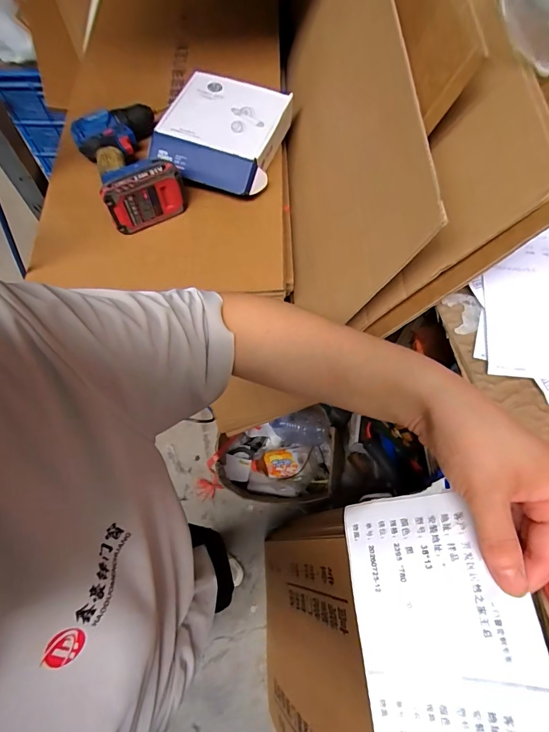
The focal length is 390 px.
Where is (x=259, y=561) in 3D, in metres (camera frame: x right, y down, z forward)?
(-0.054, 0.666, 1.246)

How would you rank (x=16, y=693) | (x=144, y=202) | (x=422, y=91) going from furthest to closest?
(x=144, y=202)
(x=422, y=91)
(x=16, y=693)

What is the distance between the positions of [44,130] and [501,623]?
2.272m

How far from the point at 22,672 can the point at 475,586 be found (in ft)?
0.837

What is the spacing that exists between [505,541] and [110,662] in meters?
0.251

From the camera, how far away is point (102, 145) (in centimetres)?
67.7

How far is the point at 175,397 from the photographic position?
11.12 inches

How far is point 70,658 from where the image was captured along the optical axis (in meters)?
0.210

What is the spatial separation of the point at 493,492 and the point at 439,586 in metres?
0.071

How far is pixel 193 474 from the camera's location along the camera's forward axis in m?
1.402

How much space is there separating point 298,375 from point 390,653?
0.194m

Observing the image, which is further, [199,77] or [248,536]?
[248,536]

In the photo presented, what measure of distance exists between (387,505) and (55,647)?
0.721 ft

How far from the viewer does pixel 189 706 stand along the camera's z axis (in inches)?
42.75

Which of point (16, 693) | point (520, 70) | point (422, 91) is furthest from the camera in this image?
point (422, 91)

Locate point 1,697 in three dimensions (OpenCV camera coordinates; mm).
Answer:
(-141, 171, 180)

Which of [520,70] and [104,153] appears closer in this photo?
[520,70]

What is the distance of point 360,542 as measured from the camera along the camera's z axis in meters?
0.257

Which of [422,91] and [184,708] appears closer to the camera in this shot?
[422,91]

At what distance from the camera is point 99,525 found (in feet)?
0.763

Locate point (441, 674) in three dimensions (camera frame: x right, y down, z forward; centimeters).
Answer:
(9.7, 17.9, 20.9)

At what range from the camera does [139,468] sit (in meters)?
0.275

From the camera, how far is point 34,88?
1.633m
